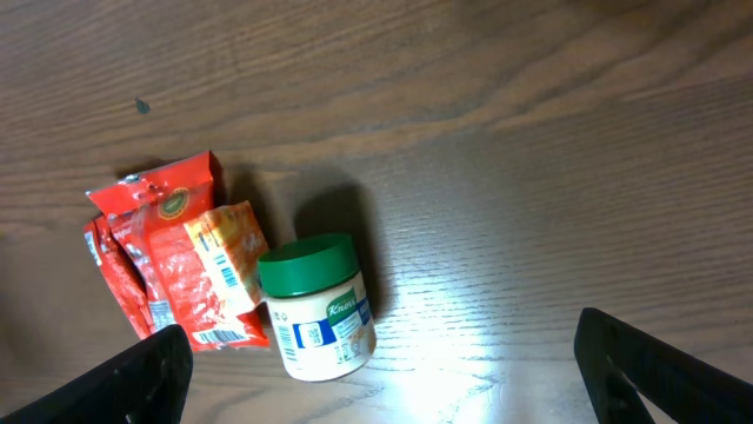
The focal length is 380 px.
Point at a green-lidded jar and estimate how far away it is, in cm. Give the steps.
Position in the image: (310, 270)
Opposite edges: (272, 320), (365, 296)
Size in the image = sqrt((365 - 272)^2 + (320 - 296)^2) = 96 px
Actual size ≈ 6.2 cm
Distance from the camera = focal length * actual size / size in the image = 380 * 6.2 / 96 = 24.5 cm
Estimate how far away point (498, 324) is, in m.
0.269
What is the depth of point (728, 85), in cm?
20.7
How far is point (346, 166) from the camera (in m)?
0.276
